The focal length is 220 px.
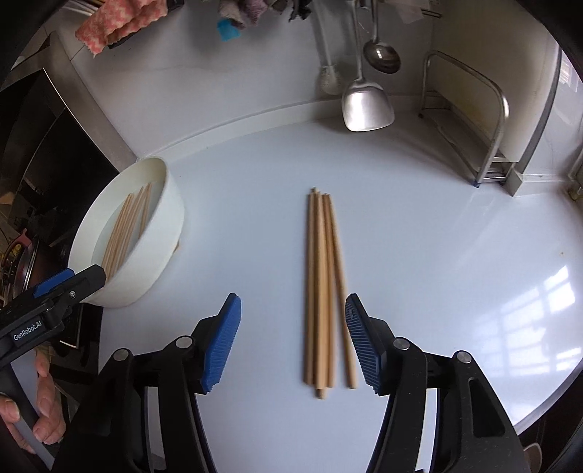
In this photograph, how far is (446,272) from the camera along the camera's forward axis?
8.34 inches

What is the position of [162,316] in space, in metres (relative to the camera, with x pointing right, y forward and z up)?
(-0.180, 0.259, -0.096)

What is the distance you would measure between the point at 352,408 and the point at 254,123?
49.0 cm

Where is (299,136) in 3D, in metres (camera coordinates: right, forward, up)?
(0.012, 0.381, 0.205)

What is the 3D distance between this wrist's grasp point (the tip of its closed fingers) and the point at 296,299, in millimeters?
110

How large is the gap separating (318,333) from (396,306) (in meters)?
0.085

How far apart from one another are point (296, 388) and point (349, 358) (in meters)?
0.061

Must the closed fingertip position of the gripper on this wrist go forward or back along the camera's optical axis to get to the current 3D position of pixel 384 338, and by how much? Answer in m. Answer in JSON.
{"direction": "back", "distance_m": 0.051}

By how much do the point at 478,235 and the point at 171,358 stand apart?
33.2 cm

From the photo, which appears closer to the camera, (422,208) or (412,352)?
(412,352)

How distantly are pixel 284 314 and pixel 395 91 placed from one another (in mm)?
461

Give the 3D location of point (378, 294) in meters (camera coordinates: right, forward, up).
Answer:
(0.089, 0.220, -0.051)

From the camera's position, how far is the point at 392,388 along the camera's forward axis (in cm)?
6.1

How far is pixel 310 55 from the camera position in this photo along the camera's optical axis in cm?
29.0

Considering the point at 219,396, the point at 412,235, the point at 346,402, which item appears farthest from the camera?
the point at 412,235

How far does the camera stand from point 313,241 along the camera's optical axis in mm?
264

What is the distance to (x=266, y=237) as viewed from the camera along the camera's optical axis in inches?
11.17

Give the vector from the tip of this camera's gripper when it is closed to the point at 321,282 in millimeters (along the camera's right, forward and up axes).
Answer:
(28, 103, -2)

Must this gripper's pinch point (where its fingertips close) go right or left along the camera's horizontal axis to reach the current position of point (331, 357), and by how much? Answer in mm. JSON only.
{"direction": "right", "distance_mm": 36}

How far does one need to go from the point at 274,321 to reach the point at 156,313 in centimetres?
17.6

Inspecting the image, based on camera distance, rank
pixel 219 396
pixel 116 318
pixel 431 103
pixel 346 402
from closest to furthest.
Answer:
pixel 346 402
pixel 219 396
pixel 116 318
pixel 431 103

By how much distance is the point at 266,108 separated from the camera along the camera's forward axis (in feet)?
1.266

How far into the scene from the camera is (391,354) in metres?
0.070

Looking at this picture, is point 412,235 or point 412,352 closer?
point 412,352

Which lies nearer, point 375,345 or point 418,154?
point 375,345

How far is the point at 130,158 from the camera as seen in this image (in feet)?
1.322

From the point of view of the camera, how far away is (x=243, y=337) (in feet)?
0.744
